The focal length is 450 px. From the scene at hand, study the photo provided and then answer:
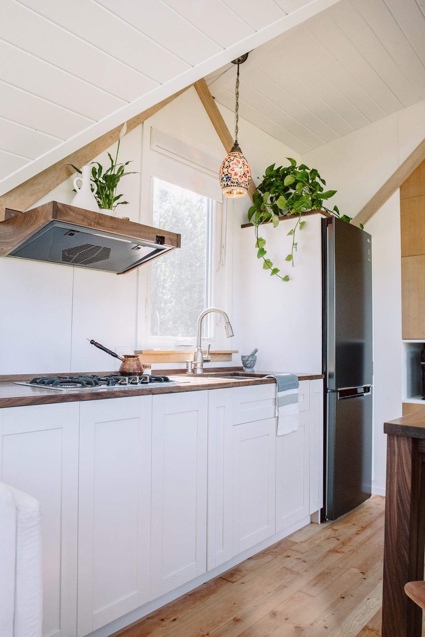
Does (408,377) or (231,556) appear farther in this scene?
(408,377)

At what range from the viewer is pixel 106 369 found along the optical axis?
2338 millimetres

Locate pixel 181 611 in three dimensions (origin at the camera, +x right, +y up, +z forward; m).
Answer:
(-0.13, -1.17, 1.79)

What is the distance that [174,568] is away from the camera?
1.80m

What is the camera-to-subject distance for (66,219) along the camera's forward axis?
5.49 feet

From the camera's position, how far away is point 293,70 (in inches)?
117

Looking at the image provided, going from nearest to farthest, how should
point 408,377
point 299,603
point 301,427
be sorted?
point 299,603, point 301,427, point 408,377

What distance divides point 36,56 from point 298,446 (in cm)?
224

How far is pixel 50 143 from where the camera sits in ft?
5.89

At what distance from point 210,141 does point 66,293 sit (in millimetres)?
1611

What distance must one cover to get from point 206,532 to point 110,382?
0.80 metres

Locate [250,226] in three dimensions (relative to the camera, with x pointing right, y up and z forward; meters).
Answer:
(0.28, 0.69, 3.33)

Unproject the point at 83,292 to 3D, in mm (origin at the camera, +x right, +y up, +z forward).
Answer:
(-656, 131, 2275)

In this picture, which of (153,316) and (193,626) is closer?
(193,626)

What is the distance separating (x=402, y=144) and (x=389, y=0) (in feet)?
4.08

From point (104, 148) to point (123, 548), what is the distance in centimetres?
189

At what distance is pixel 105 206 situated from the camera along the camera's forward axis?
2221 mm

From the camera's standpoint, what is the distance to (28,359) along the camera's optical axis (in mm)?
2041

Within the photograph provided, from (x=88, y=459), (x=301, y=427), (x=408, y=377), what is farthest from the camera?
(x=408, y=377)

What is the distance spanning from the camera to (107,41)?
4.99 feet

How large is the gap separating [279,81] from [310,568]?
9.76 ft

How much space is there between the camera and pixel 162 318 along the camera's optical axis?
279cm

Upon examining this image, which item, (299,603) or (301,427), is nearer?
(299,603)
